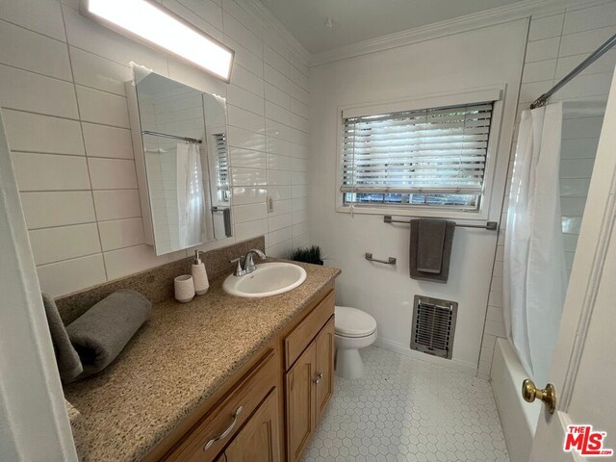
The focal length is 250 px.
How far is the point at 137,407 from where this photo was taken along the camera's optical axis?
1.78 feet

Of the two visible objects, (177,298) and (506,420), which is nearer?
(177,298)

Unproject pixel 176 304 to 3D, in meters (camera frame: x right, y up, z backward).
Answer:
(-0.54, -0.30, -1.00)

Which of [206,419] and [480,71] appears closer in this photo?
[206,419]

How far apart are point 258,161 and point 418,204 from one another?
3.88 feet

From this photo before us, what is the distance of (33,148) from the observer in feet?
2.25

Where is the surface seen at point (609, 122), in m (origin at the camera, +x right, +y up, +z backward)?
(0.59, 0.21, -0.48)

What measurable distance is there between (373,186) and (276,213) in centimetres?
79

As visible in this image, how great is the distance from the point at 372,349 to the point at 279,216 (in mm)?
1357

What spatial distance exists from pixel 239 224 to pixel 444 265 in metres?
1.37

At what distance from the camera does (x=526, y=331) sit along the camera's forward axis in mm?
1286

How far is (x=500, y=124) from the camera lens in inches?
58.2

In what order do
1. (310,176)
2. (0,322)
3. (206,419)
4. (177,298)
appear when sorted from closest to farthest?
(0,322), (206,419), (177,298), (310,176)

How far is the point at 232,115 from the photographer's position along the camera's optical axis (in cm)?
131

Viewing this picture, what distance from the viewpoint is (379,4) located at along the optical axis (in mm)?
1358

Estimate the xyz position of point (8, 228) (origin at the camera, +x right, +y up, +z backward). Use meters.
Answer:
(-0.29, 0.00, -0.24)

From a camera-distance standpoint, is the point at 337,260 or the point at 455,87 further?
the point at 337,260

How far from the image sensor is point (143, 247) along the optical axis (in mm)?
963

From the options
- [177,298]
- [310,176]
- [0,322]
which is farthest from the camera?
[310,176]

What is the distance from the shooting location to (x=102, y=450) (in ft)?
1.48

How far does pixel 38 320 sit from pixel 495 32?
219 cm

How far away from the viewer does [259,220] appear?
156cm

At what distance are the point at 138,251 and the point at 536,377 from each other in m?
1.96
